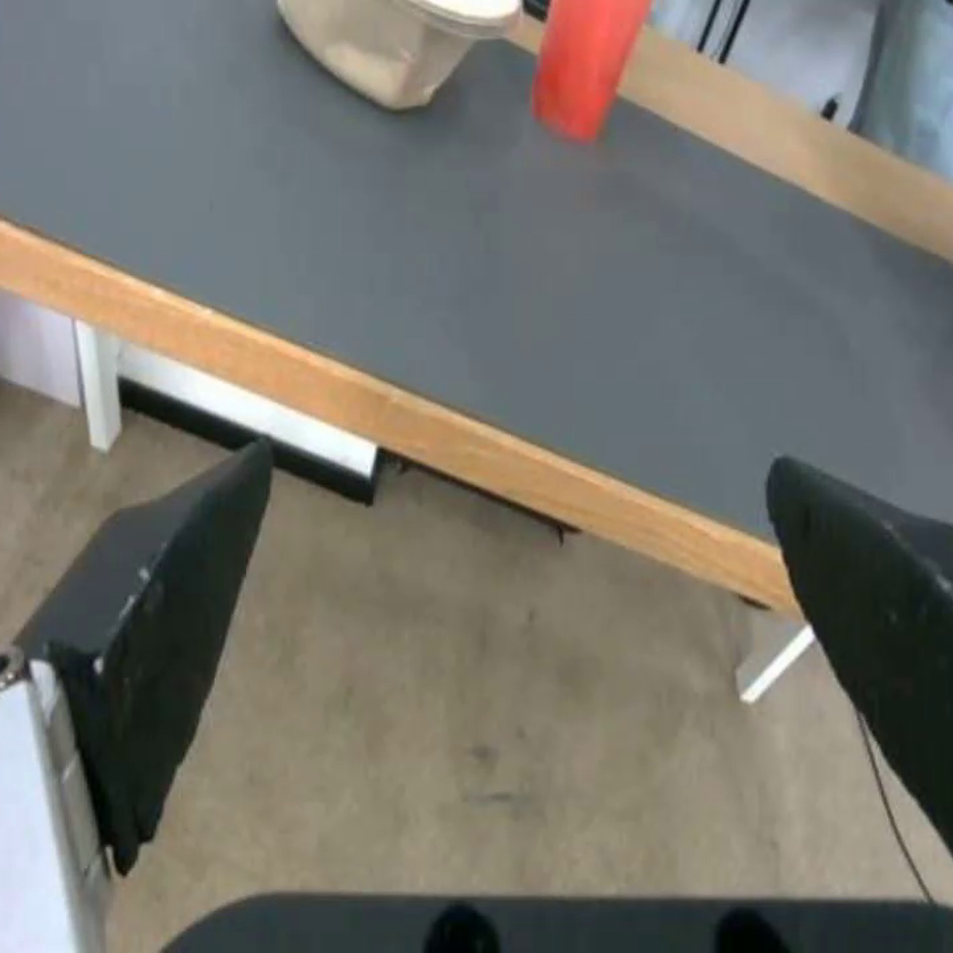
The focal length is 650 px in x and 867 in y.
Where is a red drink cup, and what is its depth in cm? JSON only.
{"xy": [581, 70], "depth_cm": 42.9}
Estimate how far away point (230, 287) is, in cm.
25.4
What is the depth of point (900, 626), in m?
0.093
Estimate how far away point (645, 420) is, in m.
0.294
